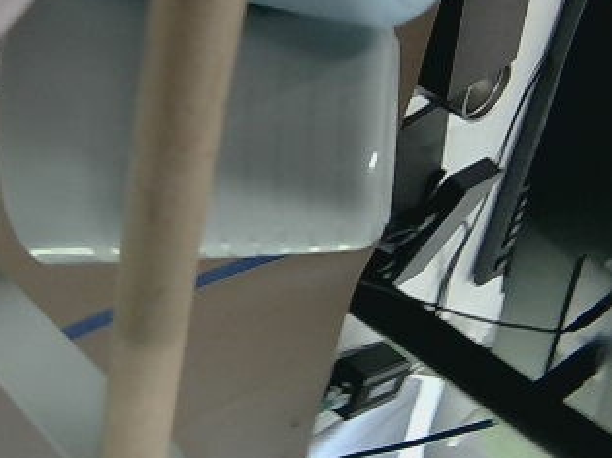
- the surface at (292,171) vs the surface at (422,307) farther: the surface at (422,307)
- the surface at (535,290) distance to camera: 68.9 centimeters
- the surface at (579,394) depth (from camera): 71.0 centimeters
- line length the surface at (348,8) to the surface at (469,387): 52.3 centimeters
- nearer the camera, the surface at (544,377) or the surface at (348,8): the surface at (348,8)
